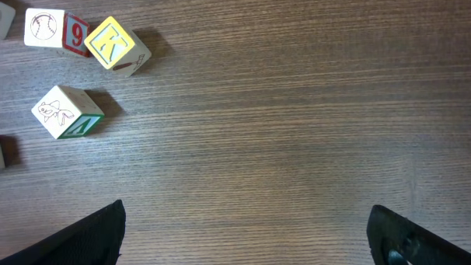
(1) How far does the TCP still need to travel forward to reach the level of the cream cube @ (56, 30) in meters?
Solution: 0.130 m
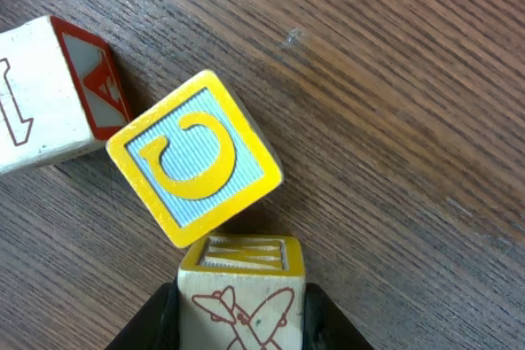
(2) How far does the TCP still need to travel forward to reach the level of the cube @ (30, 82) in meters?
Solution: 0.009 m
